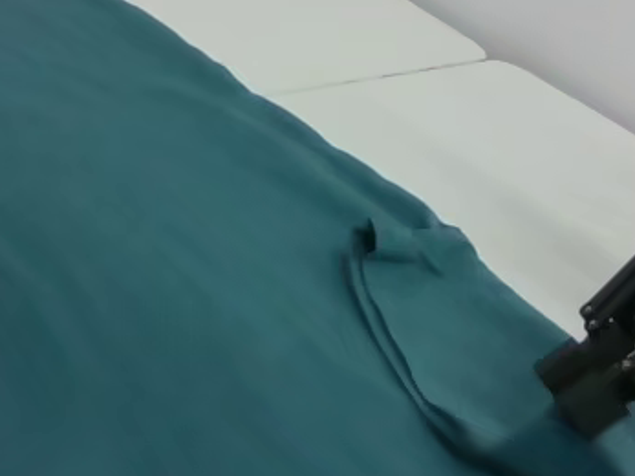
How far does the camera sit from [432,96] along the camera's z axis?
0.764 meters

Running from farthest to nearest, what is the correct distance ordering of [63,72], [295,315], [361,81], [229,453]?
[361,81] > [63,72] > [295,315] > [229,453]

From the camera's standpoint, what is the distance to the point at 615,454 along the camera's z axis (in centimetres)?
45.5

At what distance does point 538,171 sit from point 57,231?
37.4 cm

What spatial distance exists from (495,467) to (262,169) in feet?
0.669

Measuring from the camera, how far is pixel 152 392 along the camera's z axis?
1.244ft

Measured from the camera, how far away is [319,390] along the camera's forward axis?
0.420 m

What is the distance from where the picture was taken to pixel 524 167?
2.348 feet

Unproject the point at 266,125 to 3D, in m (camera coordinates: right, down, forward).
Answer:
(-0.028, -0.061, 0.608)

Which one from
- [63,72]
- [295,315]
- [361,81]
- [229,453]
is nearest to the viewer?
[229,453]

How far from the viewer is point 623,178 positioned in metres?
0.771

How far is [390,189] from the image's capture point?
1.914 feet

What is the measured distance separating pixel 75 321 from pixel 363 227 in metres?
0.186

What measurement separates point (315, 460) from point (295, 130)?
264 mm

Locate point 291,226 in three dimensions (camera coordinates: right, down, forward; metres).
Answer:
(-0.012, -0.006, 0.523)

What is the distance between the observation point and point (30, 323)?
1.263 ft

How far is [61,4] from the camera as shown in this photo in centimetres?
64.0

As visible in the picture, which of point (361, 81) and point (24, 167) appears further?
point (361, 81)

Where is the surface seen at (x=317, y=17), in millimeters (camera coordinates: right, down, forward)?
(-1, -159, 816)

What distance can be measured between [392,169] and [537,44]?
1.071 ft

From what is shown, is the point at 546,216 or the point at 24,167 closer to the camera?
the point at 24,167

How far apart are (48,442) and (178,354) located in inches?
2.99

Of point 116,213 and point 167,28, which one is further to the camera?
point 167,28
